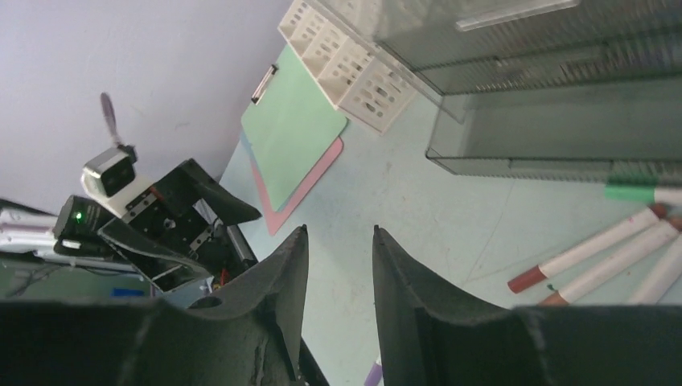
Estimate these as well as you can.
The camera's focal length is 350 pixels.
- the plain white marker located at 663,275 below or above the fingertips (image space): below
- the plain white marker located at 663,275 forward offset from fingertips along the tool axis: 20 millimetres
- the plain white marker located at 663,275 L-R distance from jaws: right by 217 millimetres
